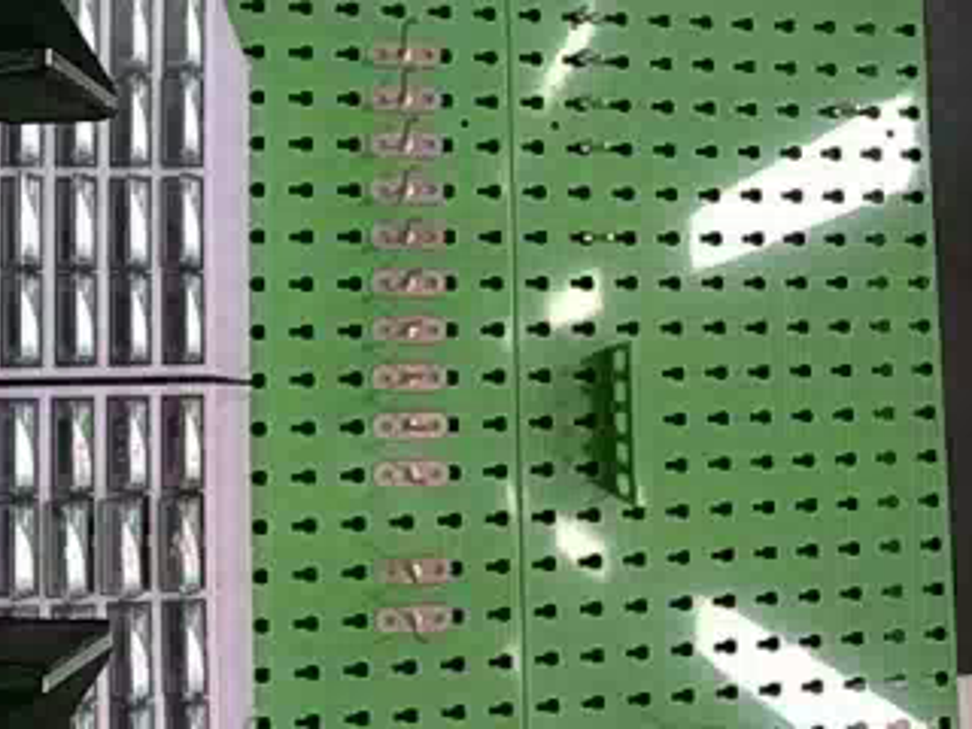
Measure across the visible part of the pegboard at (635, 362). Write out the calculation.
True span ≈ 75.9 cm
Edges: (257, 376), (937, 351)
Span in pixels = √((937 − 257)² + (376 − 351)²) = 680 px
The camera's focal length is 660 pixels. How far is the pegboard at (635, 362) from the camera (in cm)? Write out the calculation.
Depth = focal length × true span / span in pixels = 660 × 75.9 / 680 = 73.7 cm
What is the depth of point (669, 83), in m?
0.729
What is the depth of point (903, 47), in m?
0.756
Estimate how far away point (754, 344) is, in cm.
72.3
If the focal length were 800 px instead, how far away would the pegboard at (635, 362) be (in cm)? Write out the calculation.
Depth = focal length × true span / span in pixels = 800 × 75.9 / 680 = 89.3 cm
